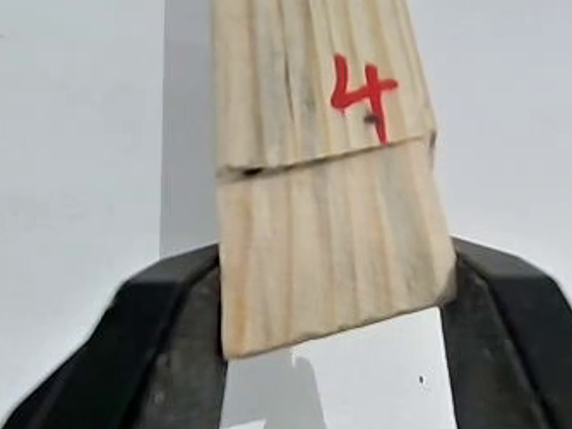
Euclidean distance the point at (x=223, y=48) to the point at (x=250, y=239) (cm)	4.2
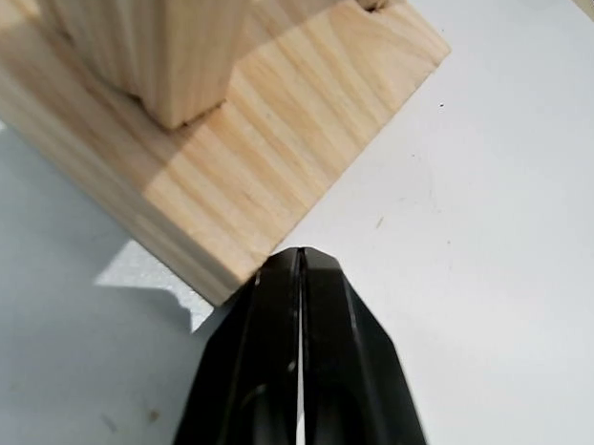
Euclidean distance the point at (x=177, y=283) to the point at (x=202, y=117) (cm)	4.8
